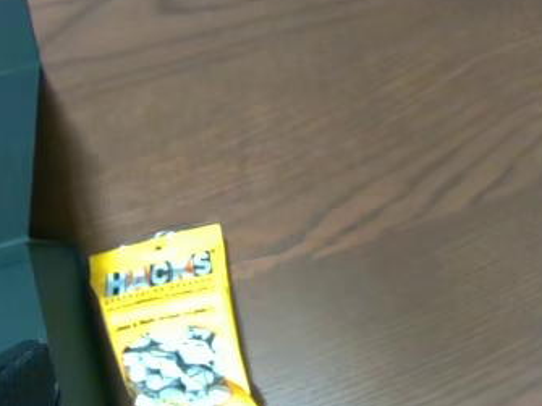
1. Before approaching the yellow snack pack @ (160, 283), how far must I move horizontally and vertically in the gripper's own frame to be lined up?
left by 11.6 cm / down by 17.8 cm
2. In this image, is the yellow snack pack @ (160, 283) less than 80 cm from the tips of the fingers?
yes
